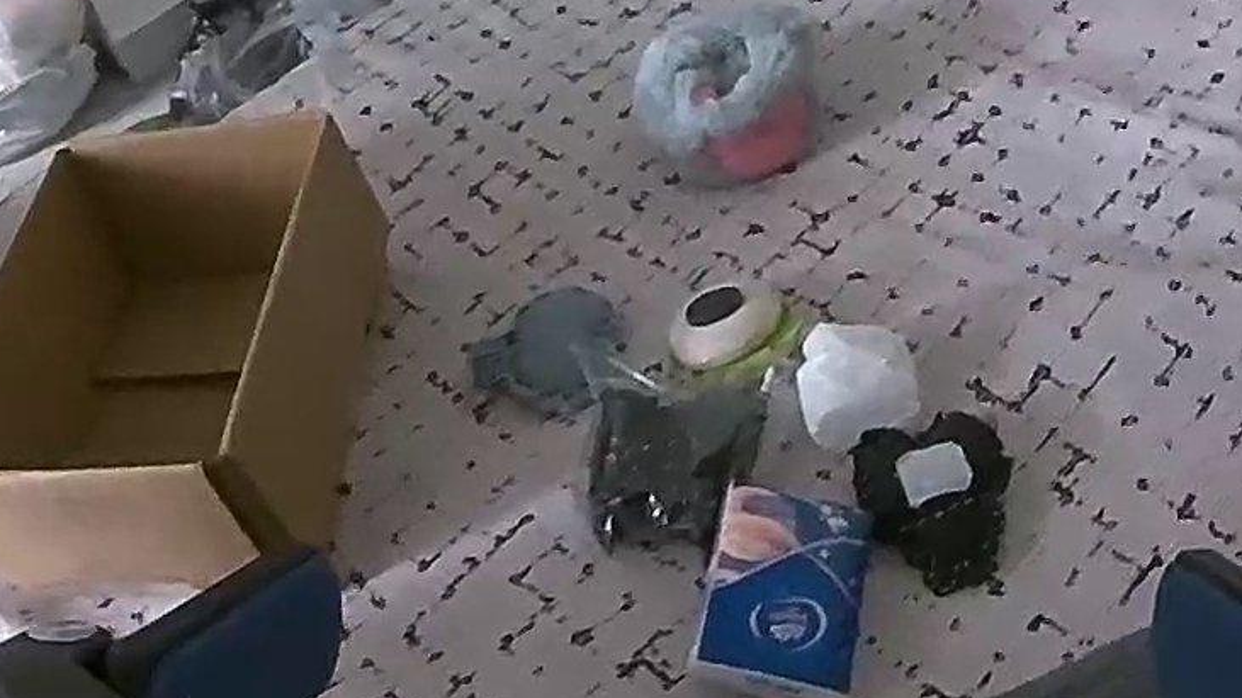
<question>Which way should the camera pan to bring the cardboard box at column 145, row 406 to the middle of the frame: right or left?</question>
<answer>Left</answer>
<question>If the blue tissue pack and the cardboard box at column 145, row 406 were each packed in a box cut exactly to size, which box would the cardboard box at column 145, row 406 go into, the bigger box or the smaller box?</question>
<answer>The bigger box</answer>
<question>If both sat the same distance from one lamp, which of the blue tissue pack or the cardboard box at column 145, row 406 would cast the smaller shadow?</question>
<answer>The blue tissue pack</answer>
